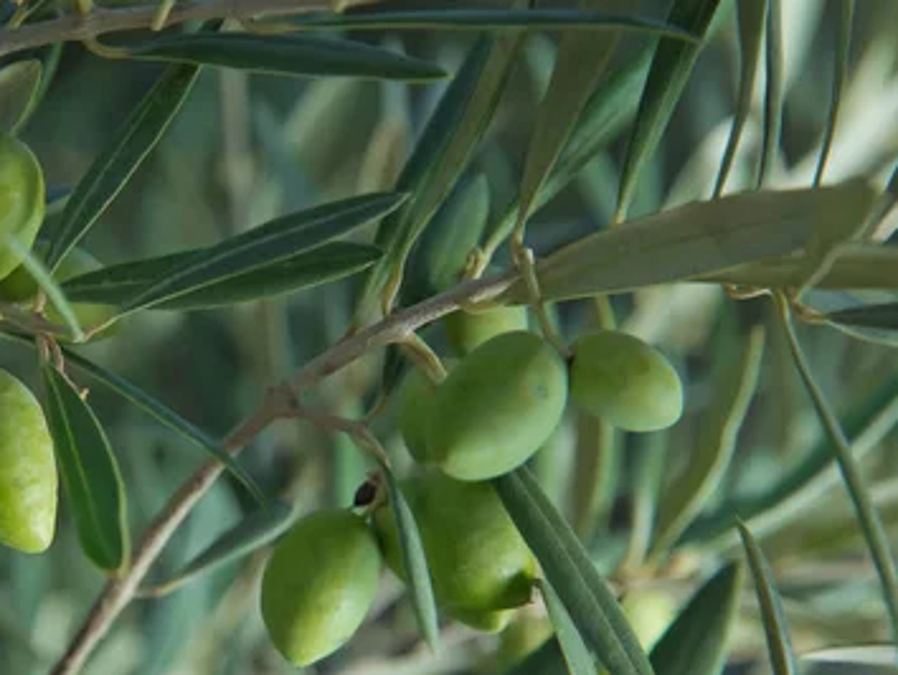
Prompt: Camera distance of the olive tree branch at column 135, row 574? Measure in millimeters.
Response: 305

Prompt: Check the length of the narrow green leaf at column 503, row 21. Measure in millimeters.
Response: 46

Prompt: What's the end-to-end length of the olive cluster at column 460, row 480? Measure in millimeters.
Response: 61

Prompt: Not the pixel distance, the real one: how far is the olive tree branch at column 135, row 574 from the sunlit leaf at column 287, row 57? Measure in millimeters.
Response: 74

Prompt: Camera-to-narrow green leaf at column 503, row 21 range? Measure in millimeters.
Response: 256

